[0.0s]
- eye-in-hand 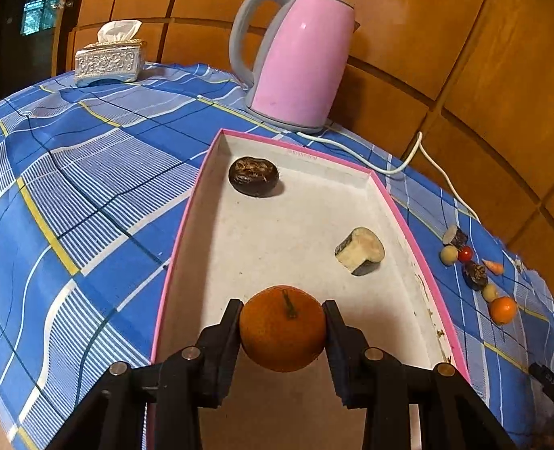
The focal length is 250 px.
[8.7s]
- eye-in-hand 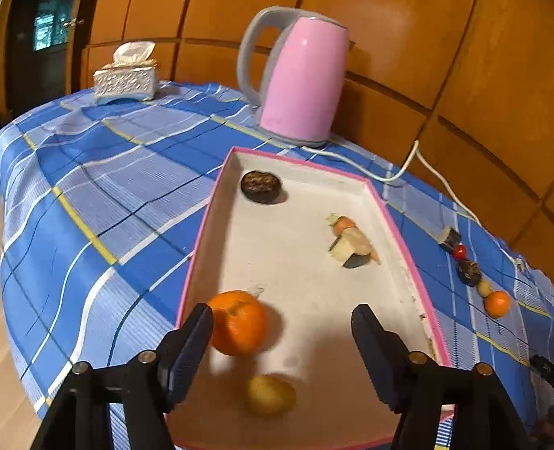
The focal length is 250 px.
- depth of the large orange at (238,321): 11.9 cm
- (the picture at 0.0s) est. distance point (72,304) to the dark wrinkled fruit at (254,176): 16.4 cm
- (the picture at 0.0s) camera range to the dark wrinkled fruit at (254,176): 20.2 cm
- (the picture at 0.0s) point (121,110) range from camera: 29.4 cm
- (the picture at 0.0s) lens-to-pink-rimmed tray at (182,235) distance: 13.0 cm
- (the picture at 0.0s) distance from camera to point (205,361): 6.9 cm
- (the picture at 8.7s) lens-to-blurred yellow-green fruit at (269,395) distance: 10.1 cm
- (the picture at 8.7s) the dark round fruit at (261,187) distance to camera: 24.6 cm
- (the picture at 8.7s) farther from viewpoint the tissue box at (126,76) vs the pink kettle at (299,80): the tissue box
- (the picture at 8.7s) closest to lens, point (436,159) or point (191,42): point (436,159)
